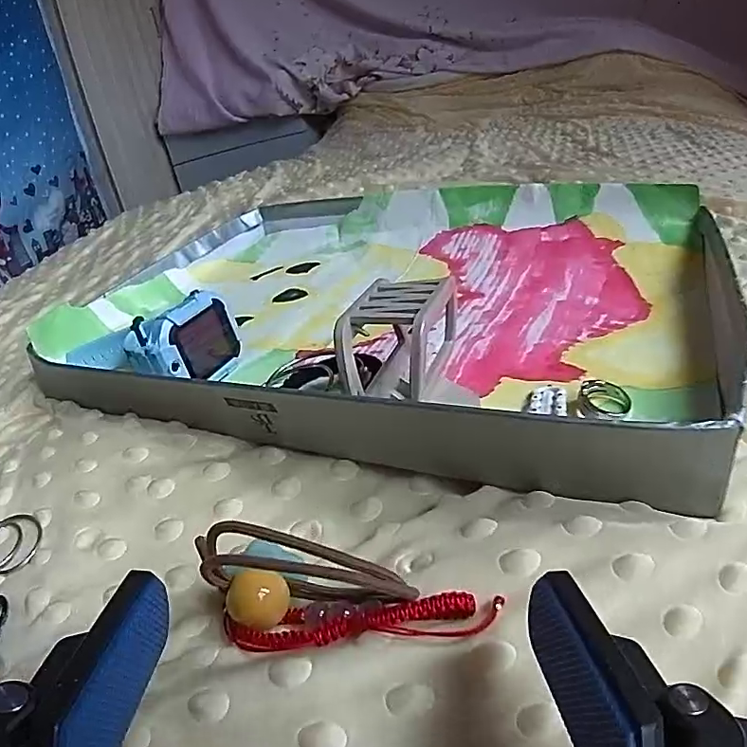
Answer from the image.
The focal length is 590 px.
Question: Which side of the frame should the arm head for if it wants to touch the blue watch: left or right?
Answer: left

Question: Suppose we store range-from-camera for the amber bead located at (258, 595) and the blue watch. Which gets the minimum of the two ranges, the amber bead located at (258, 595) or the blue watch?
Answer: the amber bead

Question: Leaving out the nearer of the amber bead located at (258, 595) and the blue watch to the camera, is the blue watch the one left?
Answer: yes

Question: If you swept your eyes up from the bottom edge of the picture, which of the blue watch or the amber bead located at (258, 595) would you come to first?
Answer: the amber bead

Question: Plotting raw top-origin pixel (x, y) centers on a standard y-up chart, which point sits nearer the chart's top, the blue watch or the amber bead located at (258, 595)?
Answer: the amber bead

